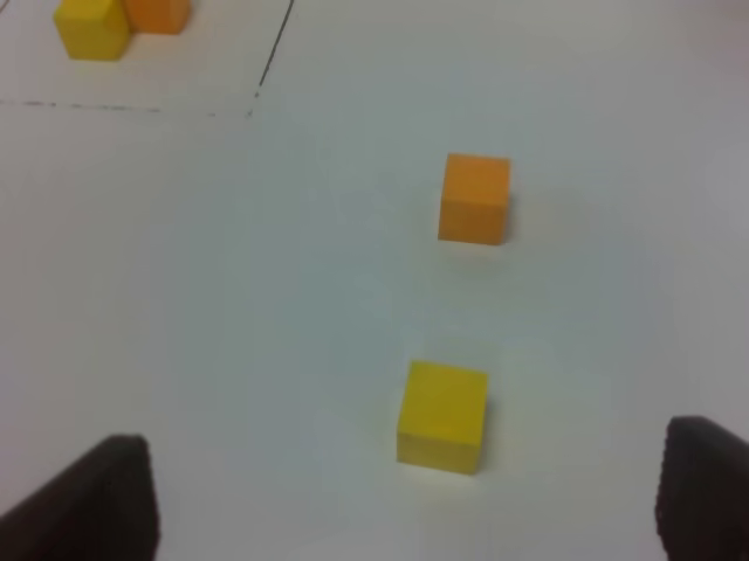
How far away along the pointing direction is the orange block at (476, 180) from the gripper fingertips? Roughly is fine. Reply in plain English.
Answer: Roughly 34 cm ahead of the tips.
What's the fingertip-to-target distance if the target is the cube at (440, 423)? Roughly is fine. Reply in plain English.
Answer: 23 cm from the fingertips.
Camera view: the orange block at (476, 180) left or right of the gripper? Reply in plain English.
Answer: Right.
